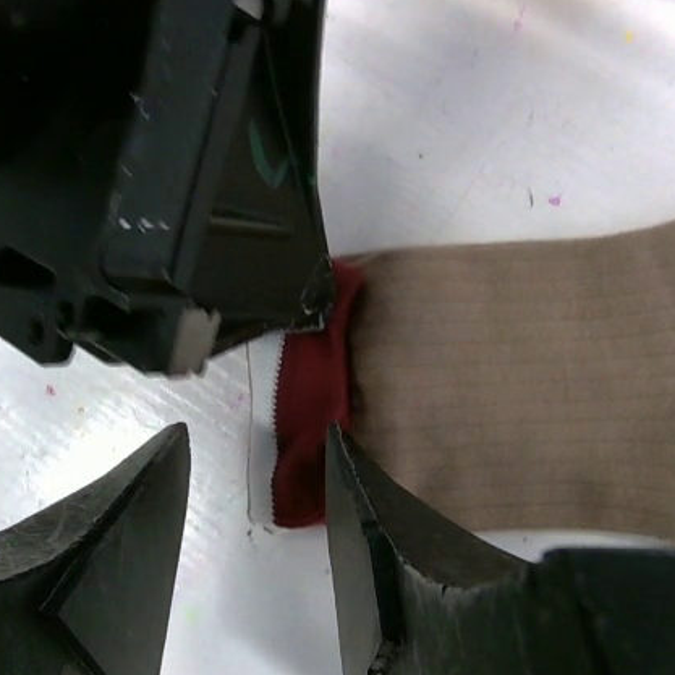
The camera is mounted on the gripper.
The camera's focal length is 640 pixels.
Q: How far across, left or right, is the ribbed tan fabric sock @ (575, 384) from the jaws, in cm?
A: 8.9 centimeters to the right or so.
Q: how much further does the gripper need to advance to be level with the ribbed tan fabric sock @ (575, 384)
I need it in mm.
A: It's 29 millimeters.
